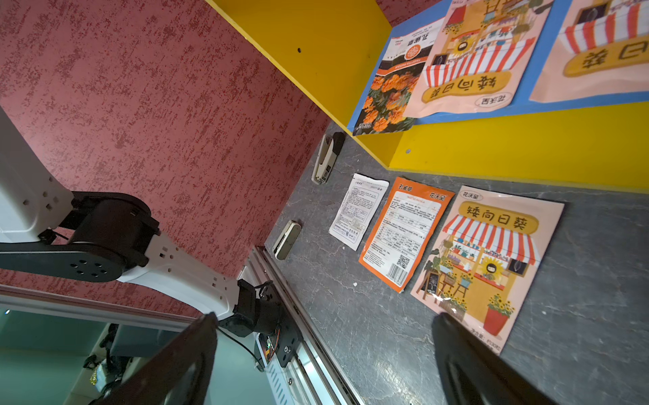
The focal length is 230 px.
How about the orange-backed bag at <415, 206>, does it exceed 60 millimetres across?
yes
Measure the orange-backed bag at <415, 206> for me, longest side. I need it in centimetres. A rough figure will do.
around 17 centimetres
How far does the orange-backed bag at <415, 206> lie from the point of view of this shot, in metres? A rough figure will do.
around 0.39 metres
